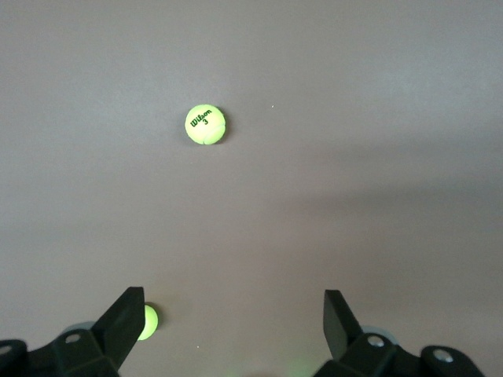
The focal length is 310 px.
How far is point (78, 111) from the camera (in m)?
0.561
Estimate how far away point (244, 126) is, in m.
0.560
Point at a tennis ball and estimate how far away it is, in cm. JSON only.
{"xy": [205, 121], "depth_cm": 49.8}
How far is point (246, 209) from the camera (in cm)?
59.3
